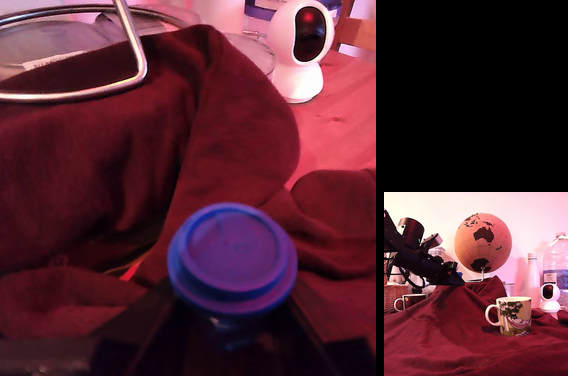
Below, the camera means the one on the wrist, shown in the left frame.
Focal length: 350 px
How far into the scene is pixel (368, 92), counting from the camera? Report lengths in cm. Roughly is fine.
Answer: 49 cm
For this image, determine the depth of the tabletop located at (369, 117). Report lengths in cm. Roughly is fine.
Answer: 44 cm
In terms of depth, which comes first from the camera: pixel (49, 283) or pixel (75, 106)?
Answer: pixel (49, 283)
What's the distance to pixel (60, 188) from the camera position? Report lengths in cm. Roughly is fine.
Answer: 20 cm
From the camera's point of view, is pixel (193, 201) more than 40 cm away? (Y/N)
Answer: N
